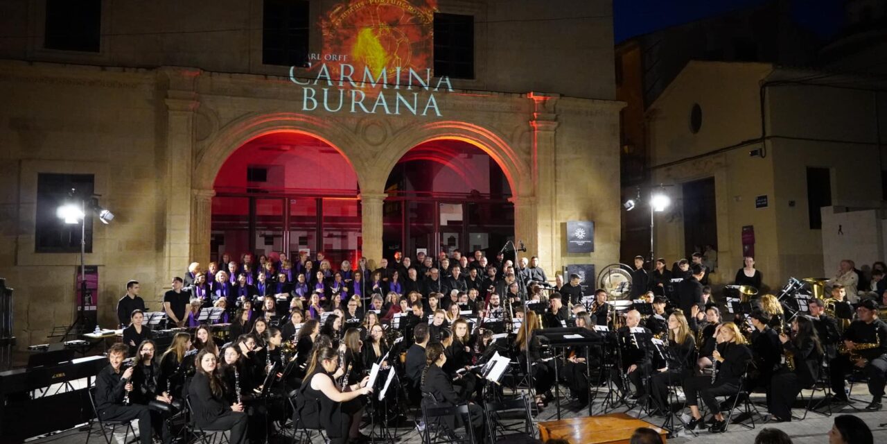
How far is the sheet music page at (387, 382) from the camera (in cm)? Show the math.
Edges: (394, 366), (379, 400)
True size ≈ 39.8 cm
Size in the image = √((394 − 379)² + (400 − 366)²) = 37 px
Focal length ≈ 620 px
Distance from the camera = focal length × true size ÷ size in the image = 620 × 39.8 ÷ 37 = 666.9 cm
